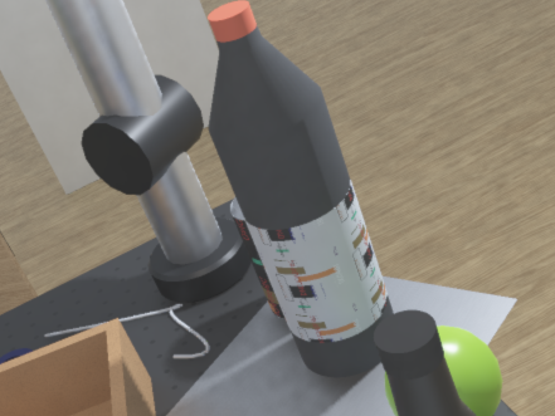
### camera to the bottle near (296, 197) distance pls
Give it in metres.
0.7

### How distant is the spot at (38, 311) from the bottle near (296, 197)? Give it in metres.
0.4

### Depth to the spot at (8, 79), please. Give it in metres.
2.7

### If I'm looking through this camera, how far away is the spot at (388, 108)? Give it in metres.
2.7

### In this picture, how far from the camera is the spot at (415, 235)? Give it in metres.
2.1

